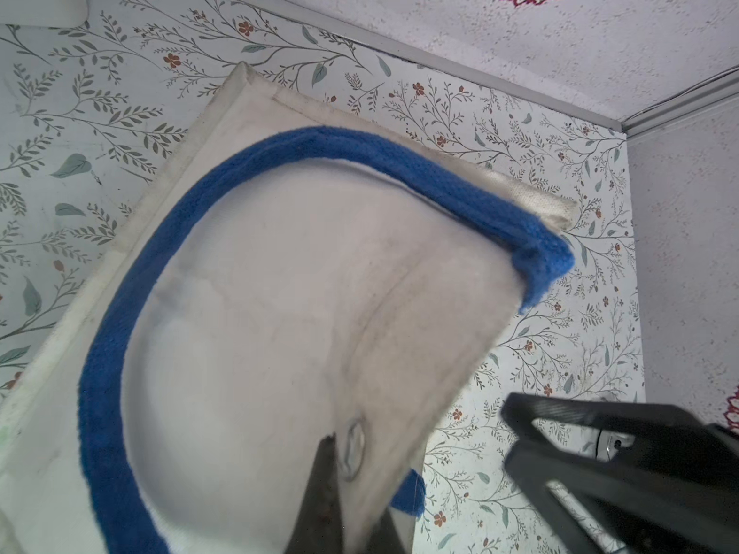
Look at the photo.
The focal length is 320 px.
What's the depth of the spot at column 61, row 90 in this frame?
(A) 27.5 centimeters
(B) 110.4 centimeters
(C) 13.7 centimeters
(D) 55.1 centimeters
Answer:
A
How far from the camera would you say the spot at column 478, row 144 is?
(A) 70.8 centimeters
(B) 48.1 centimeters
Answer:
B
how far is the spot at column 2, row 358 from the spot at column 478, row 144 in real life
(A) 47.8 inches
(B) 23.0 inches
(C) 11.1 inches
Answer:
B
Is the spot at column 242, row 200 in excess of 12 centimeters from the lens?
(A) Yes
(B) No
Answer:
A
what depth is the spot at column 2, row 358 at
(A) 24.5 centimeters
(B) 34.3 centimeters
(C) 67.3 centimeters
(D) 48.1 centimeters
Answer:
A
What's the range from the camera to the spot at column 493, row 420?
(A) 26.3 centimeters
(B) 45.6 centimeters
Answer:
B
